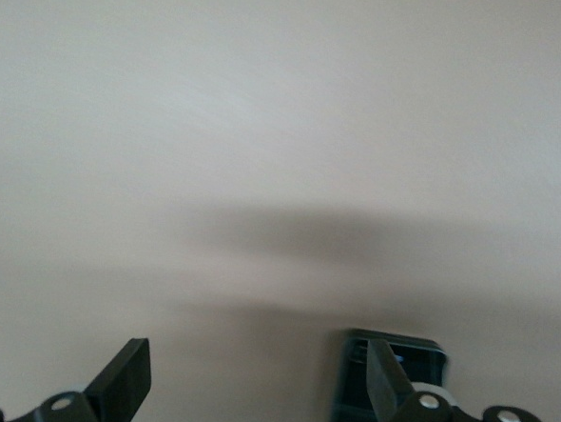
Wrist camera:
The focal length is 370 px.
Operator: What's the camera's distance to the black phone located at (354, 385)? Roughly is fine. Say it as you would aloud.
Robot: Twenty-four centimetres.
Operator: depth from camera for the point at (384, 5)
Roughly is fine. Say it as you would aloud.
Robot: Twenty-three centimetres.
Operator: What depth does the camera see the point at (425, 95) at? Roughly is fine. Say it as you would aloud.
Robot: Twenty-four centimetres.
